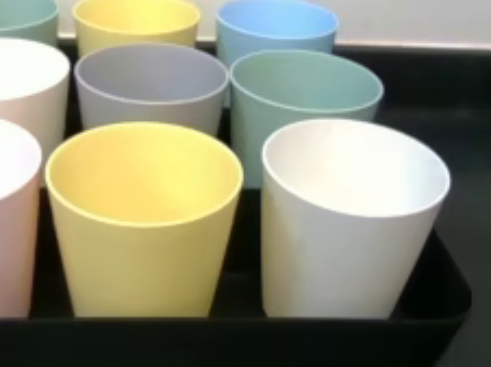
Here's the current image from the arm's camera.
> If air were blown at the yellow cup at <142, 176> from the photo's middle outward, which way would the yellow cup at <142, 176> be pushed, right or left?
left
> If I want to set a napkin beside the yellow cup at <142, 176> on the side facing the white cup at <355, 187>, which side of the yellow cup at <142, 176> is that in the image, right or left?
right
